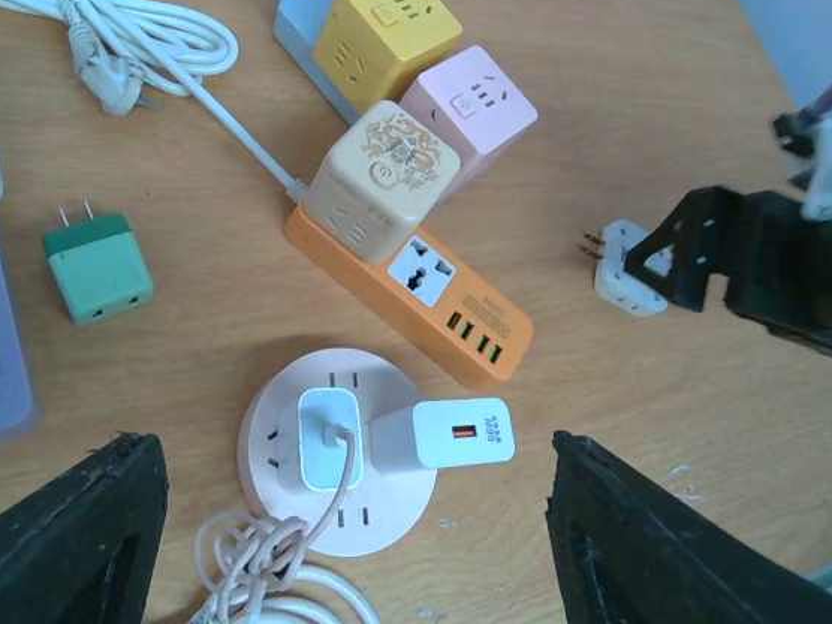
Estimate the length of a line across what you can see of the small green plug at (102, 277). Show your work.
Physical span: about 4.8 cm
Edges: (81, 223), (116, 313)
Span in the image = sqrt((116 - 81)^2 + (313 - 223)^2) = 97 px
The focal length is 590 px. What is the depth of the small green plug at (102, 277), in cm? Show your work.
Distance from the camera = focal length * physical span / span in the image = 590 * 4.8 / 97 = 29.2 cm
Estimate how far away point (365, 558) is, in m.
0.300
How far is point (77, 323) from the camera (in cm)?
28.8
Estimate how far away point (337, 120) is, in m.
0.402
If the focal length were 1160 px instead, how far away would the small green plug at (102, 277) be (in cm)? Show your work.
Distance from the camera = focal length * physical span / span in the image = 1160 * 4.8 / 97 = 57.4 cm
